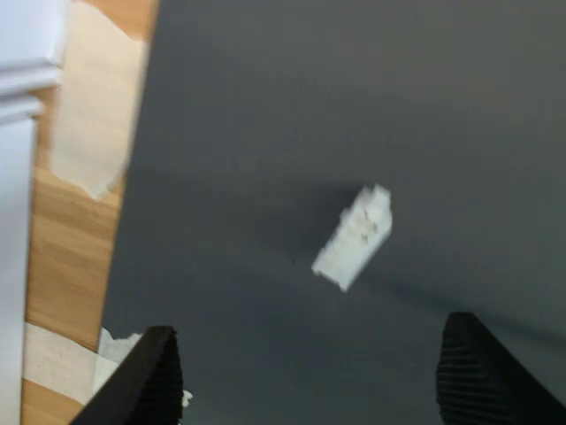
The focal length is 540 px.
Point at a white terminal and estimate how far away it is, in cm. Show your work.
Location: (352, 237)
Endpoints: (325, 276), (389, 192)
Apparent size = sqrt((389 - 325)^2 + (276 - 192)^2) = 106 px
True size ≈ 3.6 cm
Distance from the camera = focal length * true size / apparent size = 540 * 3.6 / 106 = 18.3 cm
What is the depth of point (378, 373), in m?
0.203
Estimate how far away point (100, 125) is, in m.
0.201
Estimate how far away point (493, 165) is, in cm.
17.3
